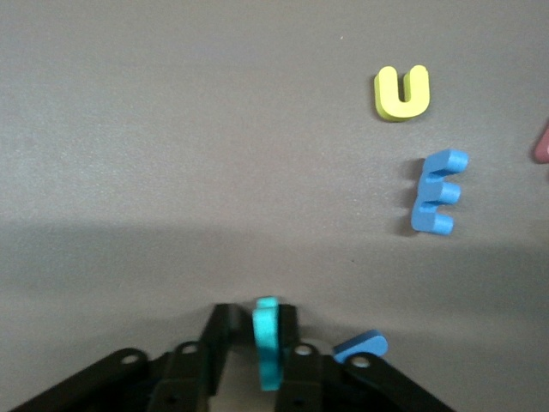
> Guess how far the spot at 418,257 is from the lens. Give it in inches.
6 in
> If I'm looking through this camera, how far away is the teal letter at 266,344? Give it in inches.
5 in
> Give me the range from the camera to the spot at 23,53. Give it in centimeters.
16 cm
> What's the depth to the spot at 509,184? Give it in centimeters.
16 cm
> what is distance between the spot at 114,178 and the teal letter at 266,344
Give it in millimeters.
104 mm
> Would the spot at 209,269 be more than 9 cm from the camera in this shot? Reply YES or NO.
YES
